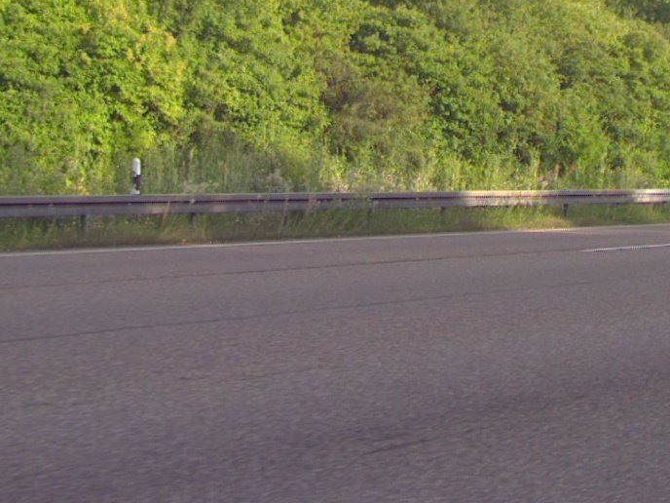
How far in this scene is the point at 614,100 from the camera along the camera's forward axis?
3014 centimetres

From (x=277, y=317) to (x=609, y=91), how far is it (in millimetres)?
24613

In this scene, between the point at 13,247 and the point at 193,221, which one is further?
the point at 193,221

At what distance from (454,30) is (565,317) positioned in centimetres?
2147

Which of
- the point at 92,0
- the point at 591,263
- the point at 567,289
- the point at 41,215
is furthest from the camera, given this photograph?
the point at 92,0

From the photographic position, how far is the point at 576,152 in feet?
94.2

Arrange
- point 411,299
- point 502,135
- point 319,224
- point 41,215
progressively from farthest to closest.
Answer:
point 502,135 → point 319,224 → point 41,215 → point 411,299

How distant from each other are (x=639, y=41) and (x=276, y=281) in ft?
87.2

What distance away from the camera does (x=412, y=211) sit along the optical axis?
19.2 meters

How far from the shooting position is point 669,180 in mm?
29933

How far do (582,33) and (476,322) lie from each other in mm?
25122

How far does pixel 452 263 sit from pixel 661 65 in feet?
78.0

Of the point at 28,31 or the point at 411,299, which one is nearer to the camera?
the point at 411,299

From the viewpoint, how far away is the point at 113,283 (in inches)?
369

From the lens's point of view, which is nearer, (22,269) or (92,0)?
(22,269)

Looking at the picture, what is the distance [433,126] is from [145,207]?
11534 millimetres

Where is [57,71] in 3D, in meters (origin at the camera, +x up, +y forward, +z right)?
(3.70, 20.00, -5.97)

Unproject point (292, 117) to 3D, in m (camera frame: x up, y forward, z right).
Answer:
(3.22, 23.86, -1.07)

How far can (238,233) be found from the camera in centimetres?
1584

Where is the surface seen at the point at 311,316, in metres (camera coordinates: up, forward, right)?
(-0.48, 7.71, -0.20)

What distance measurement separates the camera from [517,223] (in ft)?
63.1

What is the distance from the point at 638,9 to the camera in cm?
3966

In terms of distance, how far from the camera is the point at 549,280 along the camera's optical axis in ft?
33.2
